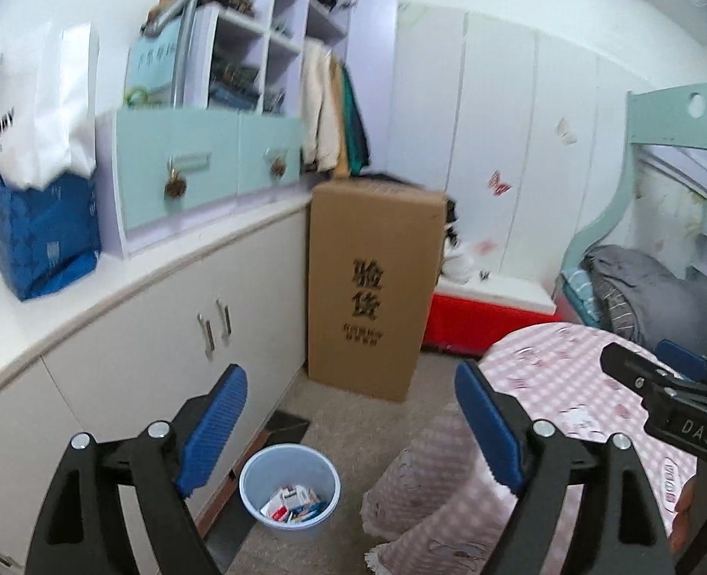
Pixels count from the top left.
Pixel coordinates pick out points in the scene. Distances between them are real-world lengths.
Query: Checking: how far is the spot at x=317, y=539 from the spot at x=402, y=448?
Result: Roughly 0.469 metres.
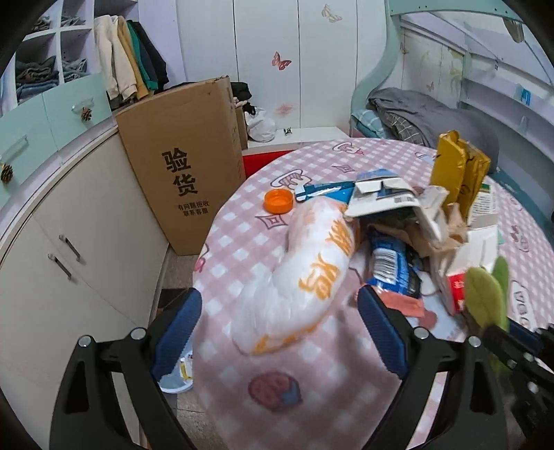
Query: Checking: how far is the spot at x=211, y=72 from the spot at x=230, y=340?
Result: Roughly 1.459 metres.
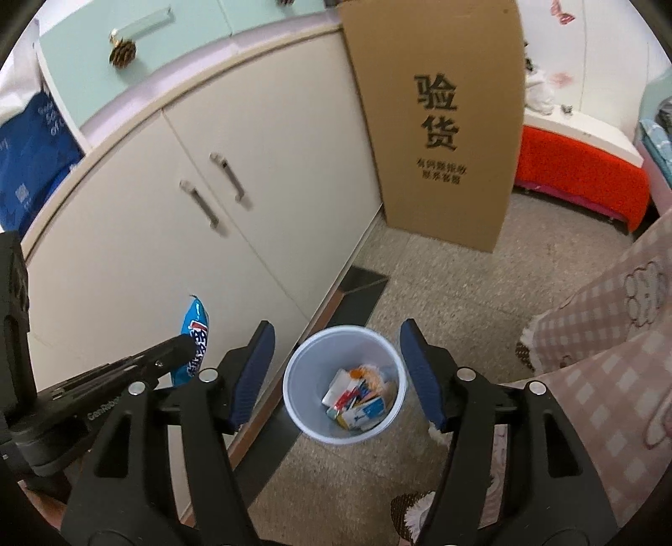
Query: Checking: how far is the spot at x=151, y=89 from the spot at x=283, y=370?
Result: Roughly 0.786 metres.
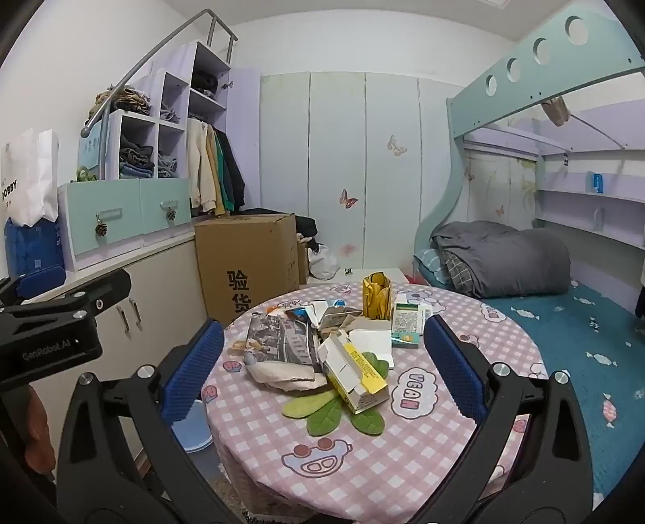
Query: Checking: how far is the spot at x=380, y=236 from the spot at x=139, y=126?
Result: Roughly 1.632 metres.
